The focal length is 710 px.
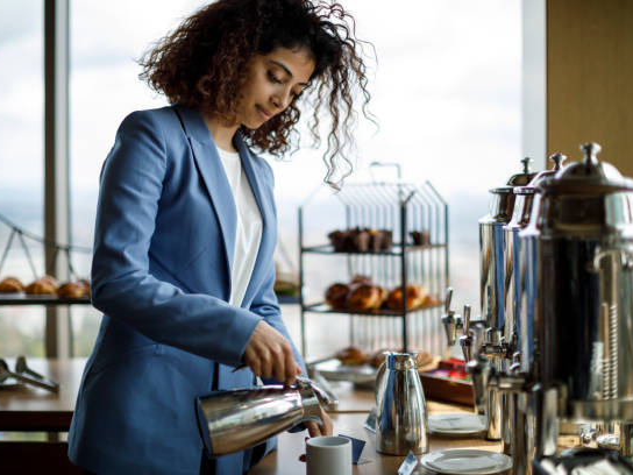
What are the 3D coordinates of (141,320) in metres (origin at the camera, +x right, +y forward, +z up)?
(-0.29, 1.15, -0.14)

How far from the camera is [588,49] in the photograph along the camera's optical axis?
104 inches

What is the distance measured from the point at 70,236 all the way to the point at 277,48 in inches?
97.9

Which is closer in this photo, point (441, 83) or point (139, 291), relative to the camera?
point (139, 291)

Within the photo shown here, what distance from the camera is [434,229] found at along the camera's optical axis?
129 inches

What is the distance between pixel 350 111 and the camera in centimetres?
178

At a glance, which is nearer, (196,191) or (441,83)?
(196,191)

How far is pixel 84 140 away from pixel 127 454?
2657 millimetres

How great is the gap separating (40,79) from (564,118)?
252cm

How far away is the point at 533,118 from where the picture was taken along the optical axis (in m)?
2.90

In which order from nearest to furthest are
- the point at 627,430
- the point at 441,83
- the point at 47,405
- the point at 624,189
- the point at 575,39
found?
the point at 624,189 → the point at 627,430 → the point at 47,405 → the point at 575,39 → the point at 441,83

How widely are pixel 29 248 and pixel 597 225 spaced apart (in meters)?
3.33

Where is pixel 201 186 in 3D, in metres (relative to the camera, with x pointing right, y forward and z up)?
(-0.22, 1.35, 0.10)

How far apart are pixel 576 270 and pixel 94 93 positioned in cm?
321

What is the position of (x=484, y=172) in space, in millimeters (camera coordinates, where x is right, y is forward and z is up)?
(797, 3369, 306)

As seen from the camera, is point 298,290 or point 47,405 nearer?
point 47,405

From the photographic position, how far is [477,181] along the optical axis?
338cm

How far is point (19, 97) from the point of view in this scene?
3.57 metres

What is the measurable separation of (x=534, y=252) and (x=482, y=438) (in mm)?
806

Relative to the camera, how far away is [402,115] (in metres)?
3.38

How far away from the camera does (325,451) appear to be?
1124 mm

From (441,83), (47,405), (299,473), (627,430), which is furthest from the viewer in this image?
(441,83)

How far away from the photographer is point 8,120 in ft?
11.8
